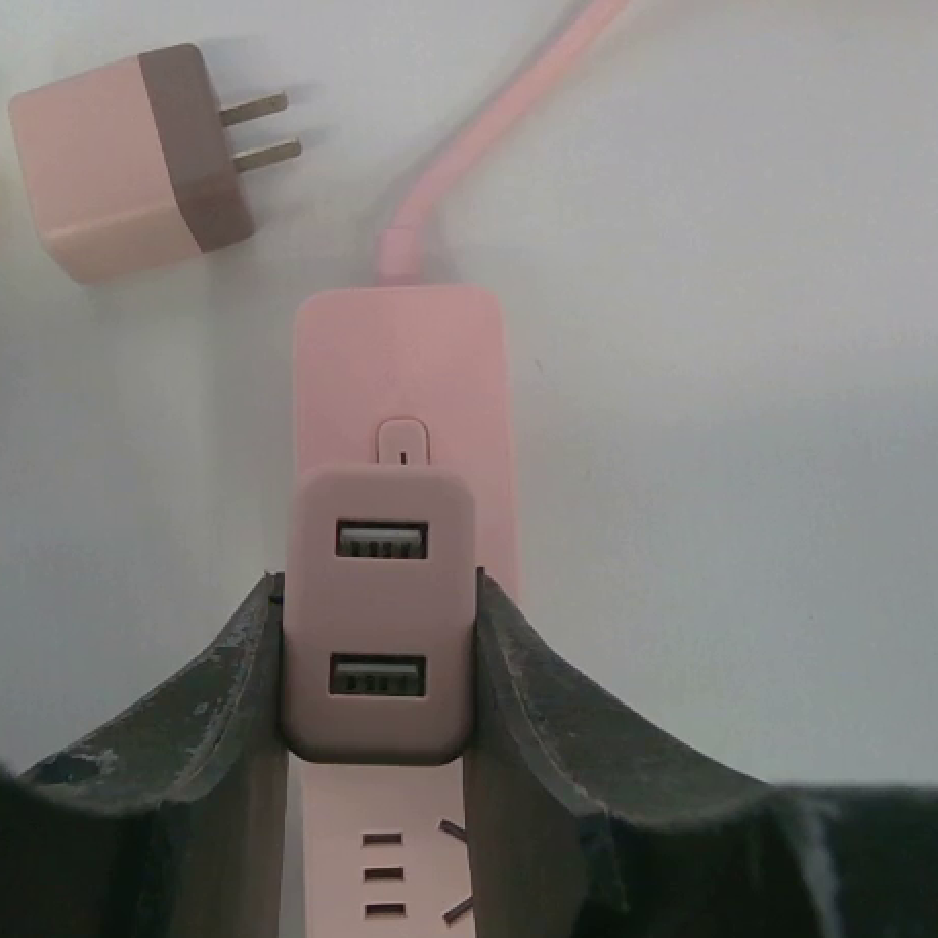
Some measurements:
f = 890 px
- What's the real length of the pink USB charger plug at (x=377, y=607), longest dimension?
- Roughly 0.039 metres
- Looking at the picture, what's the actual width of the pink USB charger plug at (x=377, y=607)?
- Roughly 0.025 metres
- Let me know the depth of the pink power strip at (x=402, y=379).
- Roughly 0.180 metres
